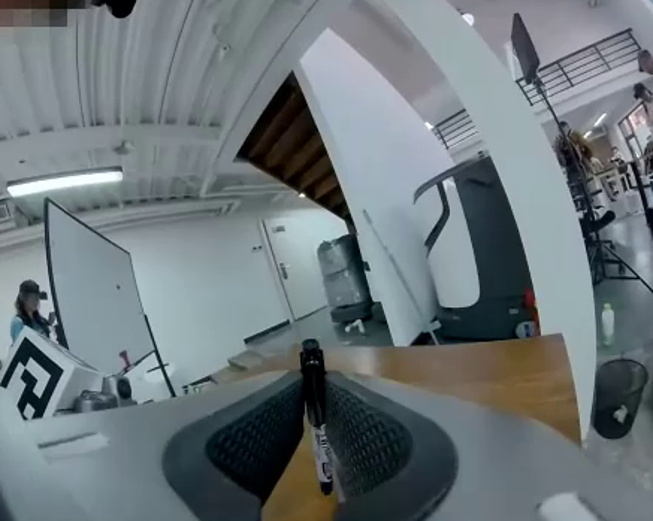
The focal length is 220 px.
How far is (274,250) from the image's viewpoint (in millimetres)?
3722

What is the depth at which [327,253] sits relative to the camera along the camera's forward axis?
2638 mm

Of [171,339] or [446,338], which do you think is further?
[171,339]

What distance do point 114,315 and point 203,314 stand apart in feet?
6.372

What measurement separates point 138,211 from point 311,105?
99.77 inches

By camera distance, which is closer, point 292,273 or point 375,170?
point 375,170

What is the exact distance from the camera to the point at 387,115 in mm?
2055

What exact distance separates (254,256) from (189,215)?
119.8 centimetres

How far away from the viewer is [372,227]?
131.3 cm

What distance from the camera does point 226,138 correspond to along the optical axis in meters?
1.919

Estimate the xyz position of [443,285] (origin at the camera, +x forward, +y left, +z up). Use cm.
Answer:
(131.4, -72.0, -15.9)

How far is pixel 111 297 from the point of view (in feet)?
3.381

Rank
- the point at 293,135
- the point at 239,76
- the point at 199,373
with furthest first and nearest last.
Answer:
the point at 199,373 > the point at 293,135 > the point at 239,76

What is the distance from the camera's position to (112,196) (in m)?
2.139

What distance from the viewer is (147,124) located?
151.7 centimetres

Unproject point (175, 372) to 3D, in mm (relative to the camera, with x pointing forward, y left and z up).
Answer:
(2404, 1928, -1463)

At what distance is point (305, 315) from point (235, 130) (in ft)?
9.701

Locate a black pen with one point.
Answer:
(317,426)
